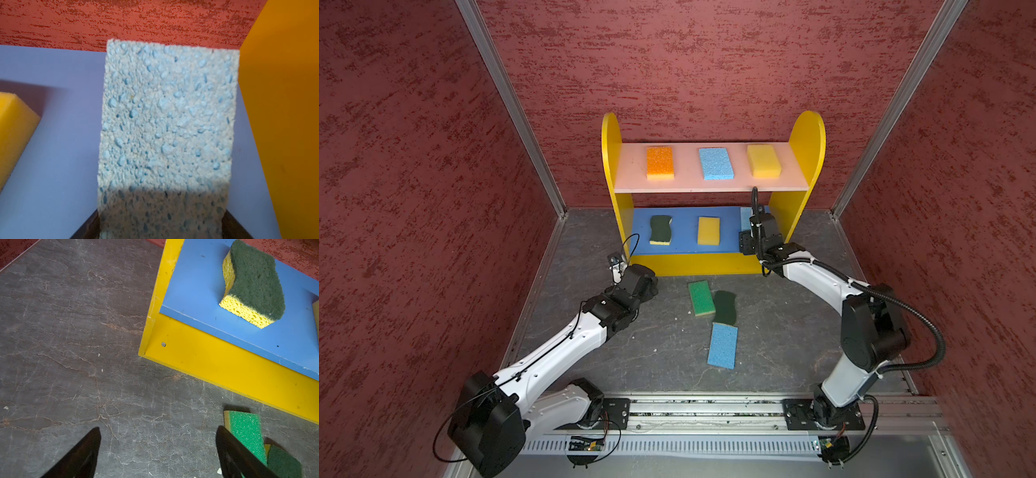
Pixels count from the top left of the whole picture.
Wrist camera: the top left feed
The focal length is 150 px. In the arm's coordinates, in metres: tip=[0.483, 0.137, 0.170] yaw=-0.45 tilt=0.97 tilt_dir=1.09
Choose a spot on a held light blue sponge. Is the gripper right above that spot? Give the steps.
Held light blue sponge: at (167, 127)
Going straight down, the gripper lands at: (155, 215)
Offset right in the image ≈ 0.004 m
Offset up in the image ≈ 0.035 m
Image right, in the arm's axes = (cos(yaw), sin(yaw)) = (cos(-0.45), sin(-0.45)) = (0.900, -0.435)
Image up, in the arm's axes = (-sin(yaw), cos(yaw)) = (0.435, 0.900)
Move = offset right × image right + offset up × image up = 0.004 × (0.900, -0.435) + 0.035 × (0.435, 0.900) = (0.019, 0.030) m
Target = tip + move = (0.483, 0.137) + (0.019, 0.030) = (0.502, 0.167) m
Distance to move = √(0.019² + 0.030²) = 0.036 m
Lined up (within 0.02 m)? 0.036 ≥ 0.02, so no
